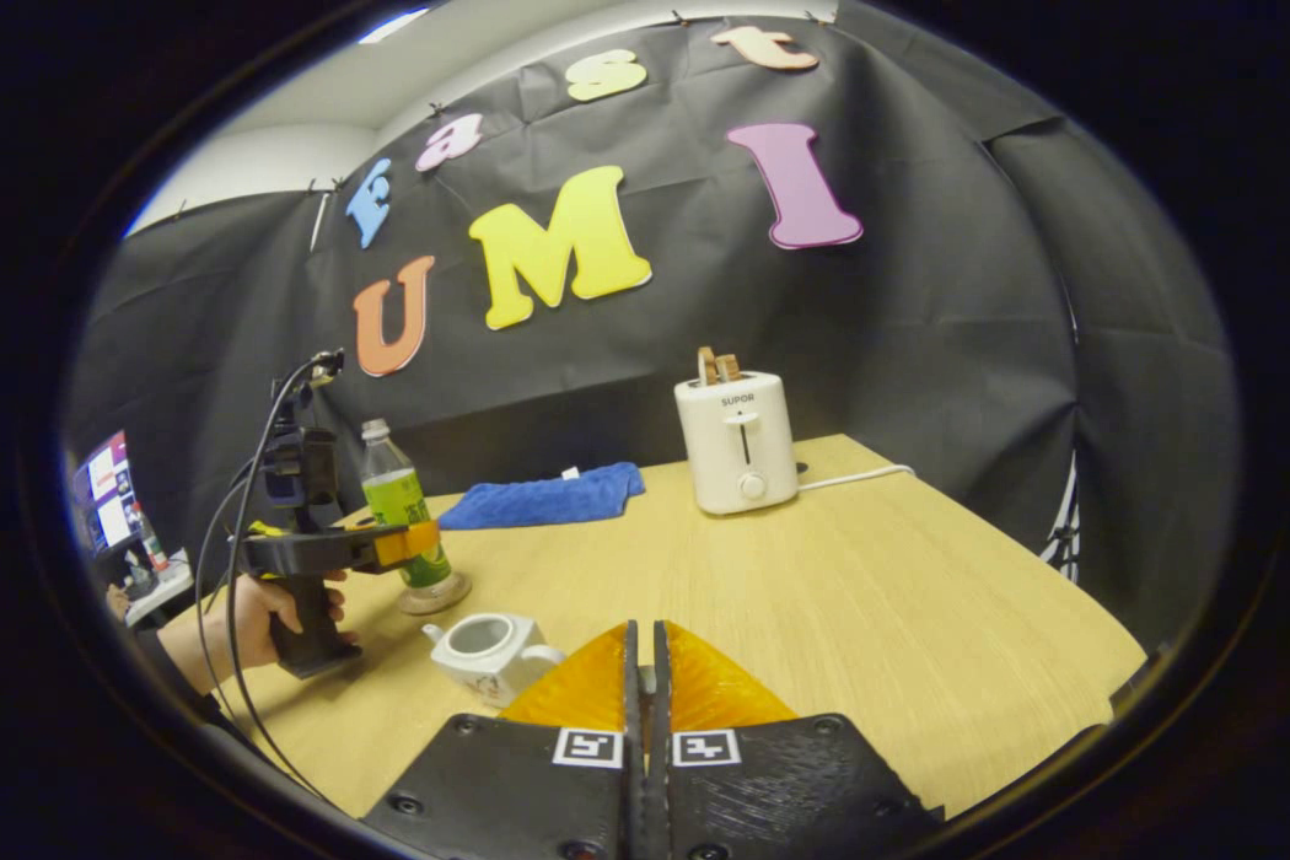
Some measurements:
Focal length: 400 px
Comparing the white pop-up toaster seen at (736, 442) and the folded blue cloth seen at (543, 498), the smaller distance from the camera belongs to the white pop-up toaster.
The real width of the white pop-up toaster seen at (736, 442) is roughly 12.5 centimetres.
